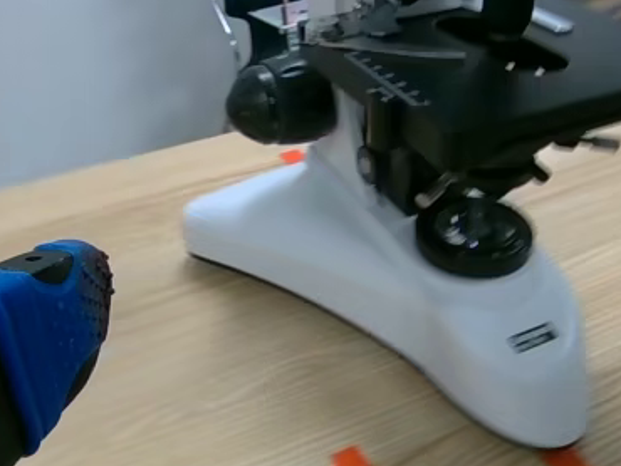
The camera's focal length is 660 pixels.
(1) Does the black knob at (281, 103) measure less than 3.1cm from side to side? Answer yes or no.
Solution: No
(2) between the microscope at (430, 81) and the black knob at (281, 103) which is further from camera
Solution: The black knob
